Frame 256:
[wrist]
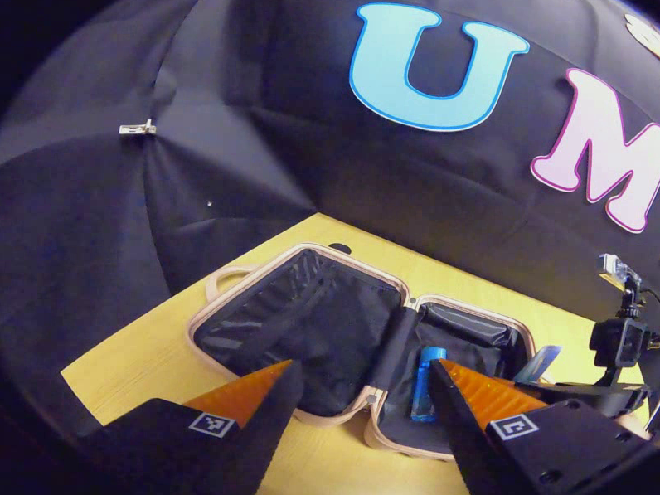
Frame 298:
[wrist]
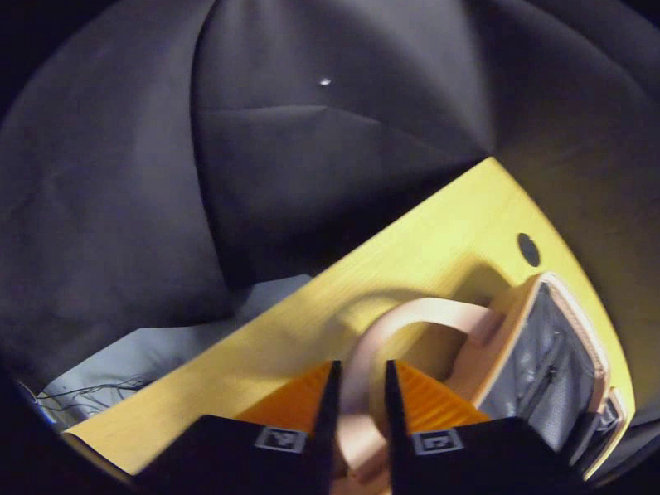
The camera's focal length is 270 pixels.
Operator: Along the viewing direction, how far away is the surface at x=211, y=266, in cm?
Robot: Approximately 42.9 cm.
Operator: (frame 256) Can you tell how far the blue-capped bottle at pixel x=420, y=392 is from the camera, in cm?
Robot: The depth is 28.2 cm.
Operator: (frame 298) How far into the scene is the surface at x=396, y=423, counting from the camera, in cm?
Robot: The camera is 7.6 cm from the surface at x=396, y=423.
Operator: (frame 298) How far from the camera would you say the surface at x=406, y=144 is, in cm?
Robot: Depth: 36.8 cm.
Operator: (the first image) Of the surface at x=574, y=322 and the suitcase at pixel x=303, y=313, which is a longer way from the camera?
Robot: I'd go with the surface at x=574, y=322.
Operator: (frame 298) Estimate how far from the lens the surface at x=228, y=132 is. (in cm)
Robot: That's 29.0 cm.
